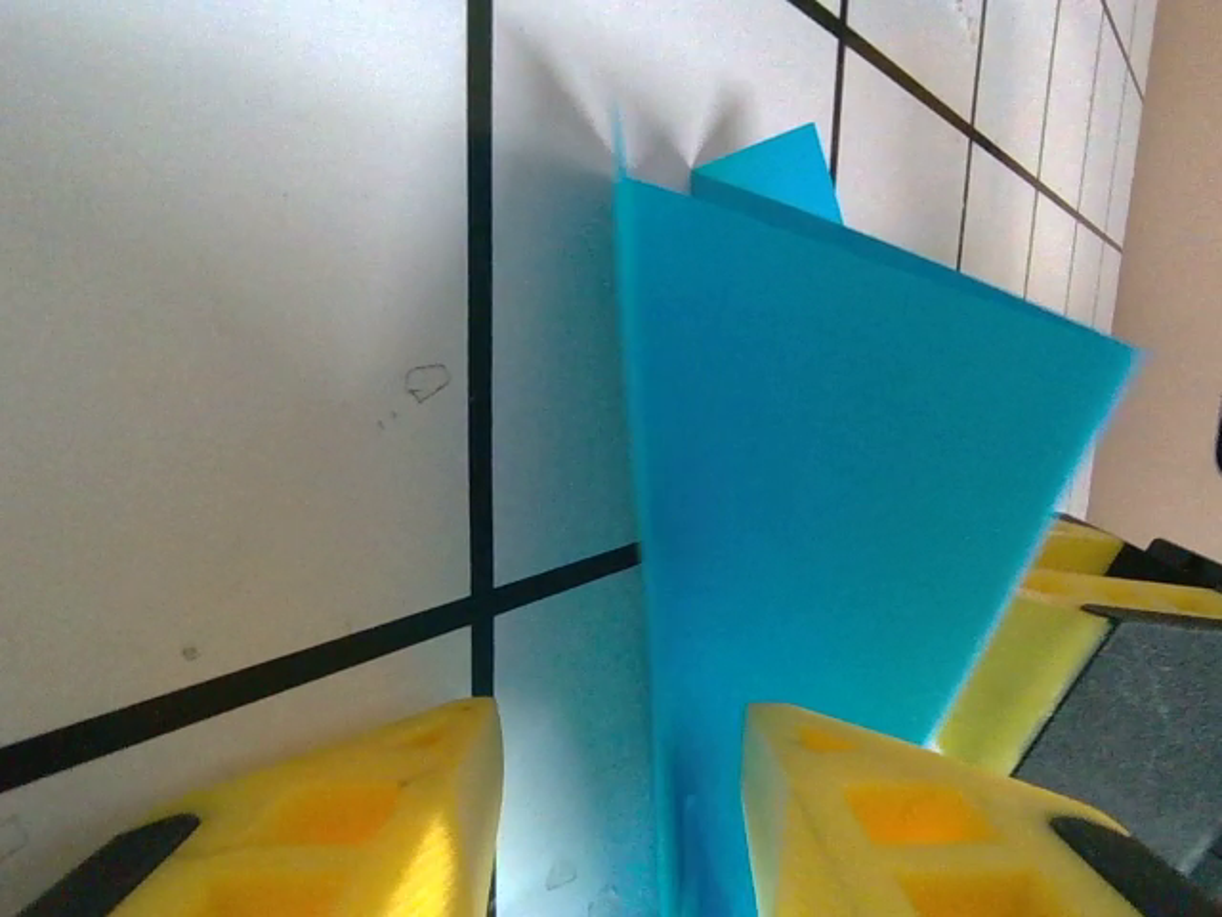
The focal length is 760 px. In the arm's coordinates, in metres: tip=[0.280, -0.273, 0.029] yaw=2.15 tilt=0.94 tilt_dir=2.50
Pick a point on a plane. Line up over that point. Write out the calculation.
Plane: at (841, 497)
Going straight down, the gripper lands at: (504, 690)
Error right in the picture ≈ 0.037 m
Error up in the picture ≈ 0.026 m
Picture right, in the arm's axes = (cos(yaw), sin(yaw)) = (cos(2.15), sin(2.15)) = (-0.547, 0.837)
Picture up, in the arm's axes = (-sin(yaw), cos(yaw)) = (-0.837, -0.547)
Move = error right * picture right + error up * picture up = 0.037 * (-0.547, 0.837) + 0.026 * (-0.837, -0.547) = (-0.042, 0.017) m
Target = tip + move = (0.280, -0.273) + (-0.042, 0.017) = (0.238, -0.256) m
Length of the move = sqrt((-0.042)^2 + 0.017^2) = 0.045 m
Lined up to begin with (within 0.02 m)? 0.045 >= 0.02, so no
